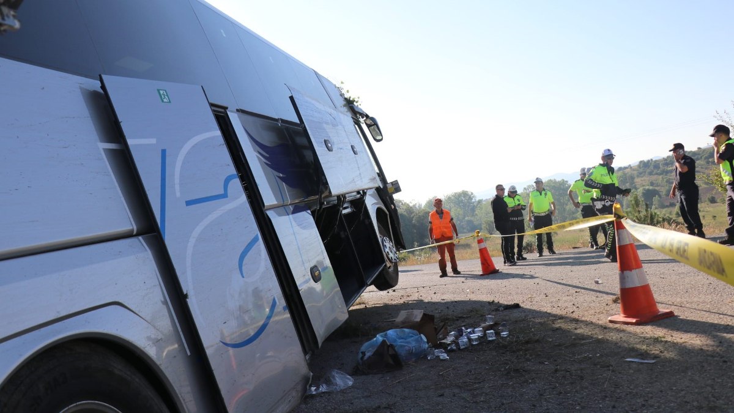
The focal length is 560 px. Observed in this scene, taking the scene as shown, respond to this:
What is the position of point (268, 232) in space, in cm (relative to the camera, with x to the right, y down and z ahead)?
(-69, 18, 396)

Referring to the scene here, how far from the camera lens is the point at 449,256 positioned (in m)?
12.4

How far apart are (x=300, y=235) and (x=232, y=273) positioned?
4.14 feet

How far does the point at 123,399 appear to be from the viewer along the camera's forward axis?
2260 millimetres

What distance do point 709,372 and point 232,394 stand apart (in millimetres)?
3005

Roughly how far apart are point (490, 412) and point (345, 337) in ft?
9.56

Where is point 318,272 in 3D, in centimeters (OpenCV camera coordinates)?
(-38, 52, 445)

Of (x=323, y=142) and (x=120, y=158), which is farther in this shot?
(x=323, y=142)

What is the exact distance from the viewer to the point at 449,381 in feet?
14.0

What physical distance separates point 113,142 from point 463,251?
3190cm

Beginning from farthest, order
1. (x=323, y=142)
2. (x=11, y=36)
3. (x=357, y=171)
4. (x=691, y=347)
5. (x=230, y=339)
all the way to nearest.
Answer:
(x=357, y=171) → (x=323, y=142) → (x=691, y=347) → (x=230, y=339) → (x=11, y=36)

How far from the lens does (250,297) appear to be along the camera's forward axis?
3219 mm

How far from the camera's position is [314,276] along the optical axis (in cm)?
433

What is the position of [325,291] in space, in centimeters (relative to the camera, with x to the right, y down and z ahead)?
(-33, 68, 451)

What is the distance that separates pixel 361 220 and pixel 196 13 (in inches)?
125

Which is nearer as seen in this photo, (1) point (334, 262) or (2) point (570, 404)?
(2) point (570, 404)

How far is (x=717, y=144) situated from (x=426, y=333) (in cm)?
678

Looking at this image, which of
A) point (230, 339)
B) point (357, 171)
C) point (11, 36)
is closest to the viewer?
point (11, 36)

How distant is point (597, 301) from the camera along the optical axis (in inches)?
253

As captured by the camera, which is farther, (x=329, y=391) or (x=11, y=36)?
(x=329, y=391)

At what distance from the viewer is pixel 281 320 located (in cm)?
349

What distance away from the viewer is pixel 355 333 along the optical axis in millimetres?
6262

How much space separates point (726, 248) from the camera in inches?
107
